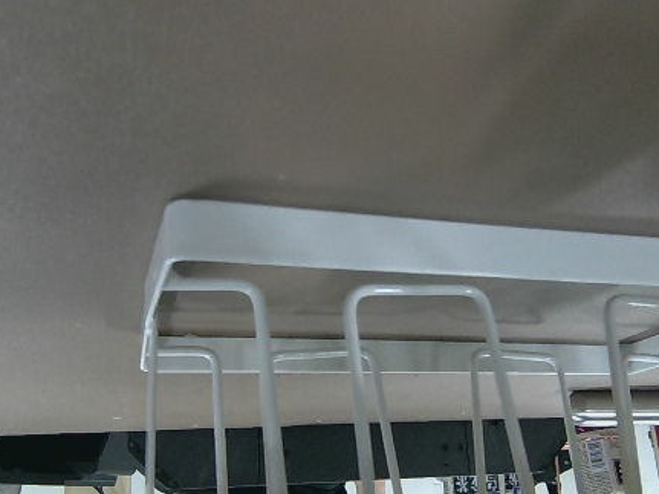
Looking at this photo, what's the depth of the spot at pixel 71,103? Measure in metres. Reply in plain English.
The spot at pixel 71,103 has a depth from the camera of 0.122 m.

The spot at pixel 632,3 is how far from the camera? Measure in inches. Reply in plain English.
The spot at pixel 632,3 is at a depth of 4.1 in.

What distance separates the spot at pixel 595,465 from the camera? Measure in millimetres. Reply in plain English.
In this image, the depth of the spot at pixel 595,465 is roughly 768 mm.

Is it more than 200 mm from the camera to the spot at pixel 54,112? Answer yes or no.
no

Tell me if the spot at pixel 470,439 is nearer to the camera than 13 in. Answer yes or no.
no

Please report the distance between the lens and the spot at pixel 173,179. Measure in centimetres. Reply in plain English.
Relative to the camera, the spot at pixel 173,179 sits at a depth of 15.1 cm.

